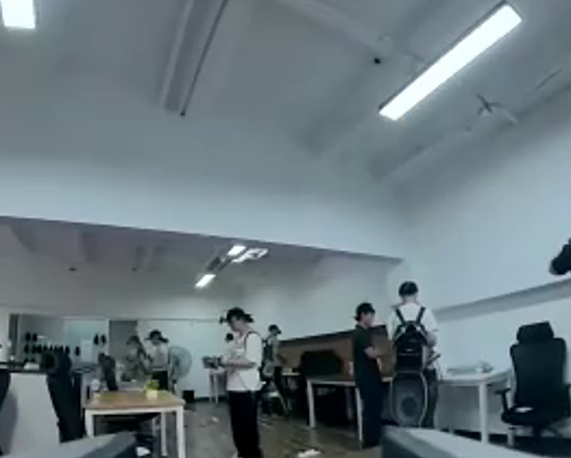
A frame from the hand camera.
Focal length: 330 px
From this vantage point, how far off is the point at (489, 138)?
roughly 3.17 meters

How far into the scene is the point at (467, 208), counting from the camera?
roughly 3.34 meters

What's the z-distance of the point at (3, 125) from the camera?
roughly 2.23 meters

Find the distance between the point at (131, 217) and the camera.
roughly 2.52 meters

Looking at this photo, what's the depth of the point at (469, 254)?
roughly 3.24 meters

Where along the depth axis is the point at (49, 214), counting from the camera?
roughly 2.21 meters

